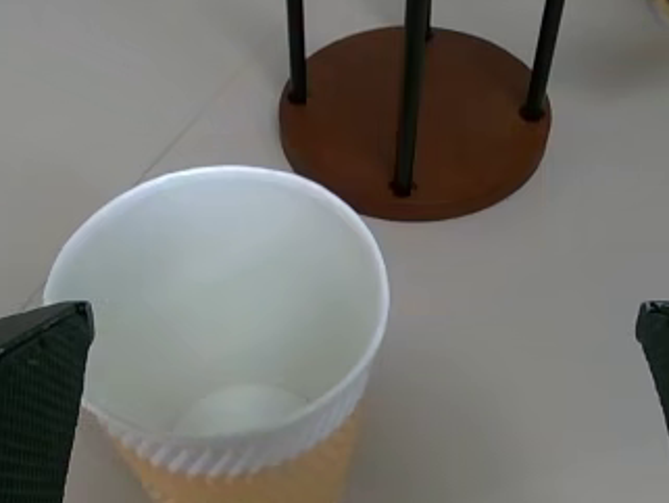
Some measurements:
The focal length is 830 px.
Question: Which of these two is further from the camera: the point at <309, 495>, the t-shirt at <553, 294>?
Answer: t-shirt not found

